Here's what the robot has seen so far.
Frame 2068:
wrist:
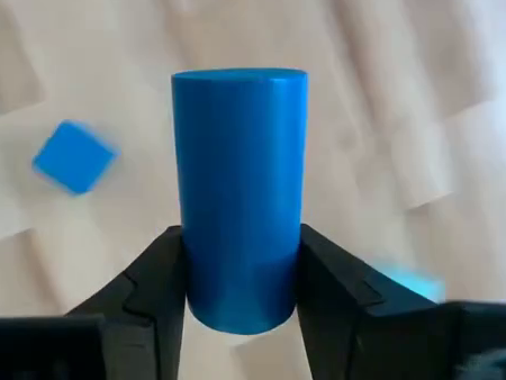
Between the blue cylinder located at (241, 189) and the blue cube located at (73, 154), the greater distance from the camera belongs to the blue cube.
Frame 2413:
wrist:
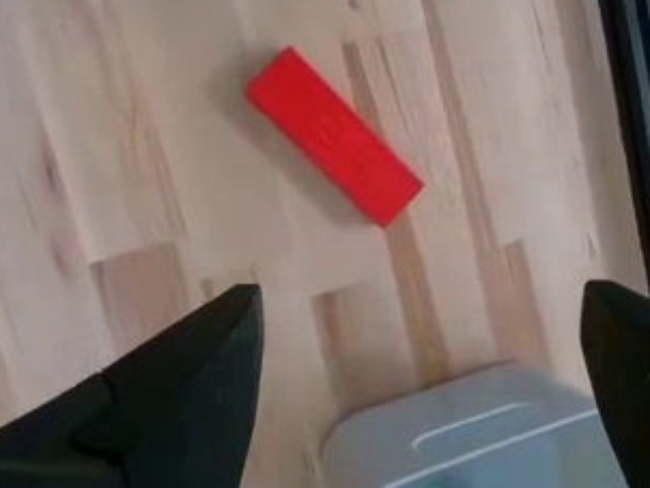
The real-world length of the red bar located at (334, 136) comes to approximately 0.092 metres.
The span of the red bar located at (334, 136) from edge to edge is 0.031 metres.
